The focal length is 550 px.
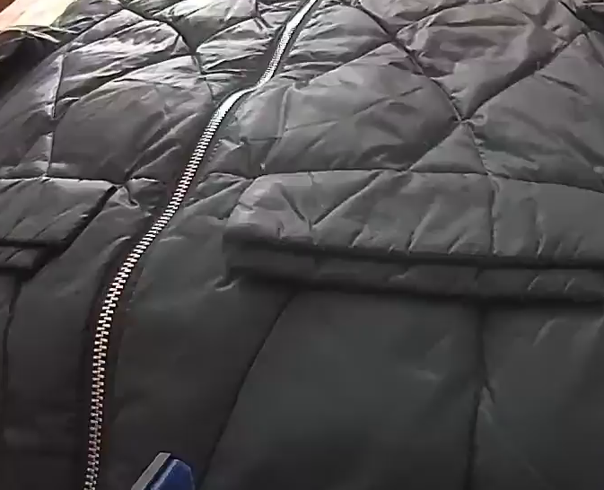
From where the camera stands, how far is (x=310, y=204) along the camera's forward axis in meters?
0.20

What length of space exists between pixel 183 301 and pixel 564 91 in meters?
0.20

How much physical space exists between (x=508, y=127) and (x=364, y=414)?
0.471 feet

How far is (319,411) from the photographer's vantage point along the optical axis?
157 millimetres

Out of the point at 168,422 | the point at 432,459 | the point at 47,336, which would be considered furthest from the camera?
the point at 47,336

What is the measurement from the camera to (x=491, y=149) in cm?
21.7

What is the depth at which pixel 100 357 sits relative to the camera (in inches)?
7.28

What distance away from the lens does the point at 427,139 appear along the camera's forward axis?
0.23 meters

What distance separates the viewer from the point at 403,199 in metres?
0.20

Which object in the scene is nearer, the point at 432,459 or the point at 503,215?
the point at 432,459

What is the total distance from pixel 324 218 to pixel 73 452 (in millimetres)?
122

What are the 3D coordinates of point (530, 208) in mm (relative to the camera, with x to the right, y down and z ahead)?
(80, -14, 185)

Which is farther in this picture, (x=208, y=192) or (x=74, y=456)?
(x=208, y=192)

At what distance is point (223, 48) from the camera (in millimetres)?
354

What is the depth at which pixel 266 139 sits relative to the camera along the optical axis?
0.804ft

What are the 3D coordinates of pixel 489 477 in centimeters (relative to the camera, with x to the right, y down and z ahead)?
(5.0, 6.4, 13.6)

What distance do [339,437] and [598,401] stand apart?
77 mm

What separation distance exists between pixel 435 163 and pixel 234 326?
3.97 inches

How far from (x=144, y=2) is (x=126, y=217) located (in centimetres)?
31.0

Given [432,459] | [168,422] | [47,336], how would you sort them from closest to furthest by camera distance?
[432,459], [168,422], [47,336]

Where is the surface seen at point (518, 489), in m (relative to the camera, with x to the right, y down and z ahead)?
(0.058, 0.067, 0.133)

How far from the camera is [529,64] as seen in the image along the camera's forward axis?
0.27m

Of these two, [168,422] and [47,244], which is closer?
[168,422]
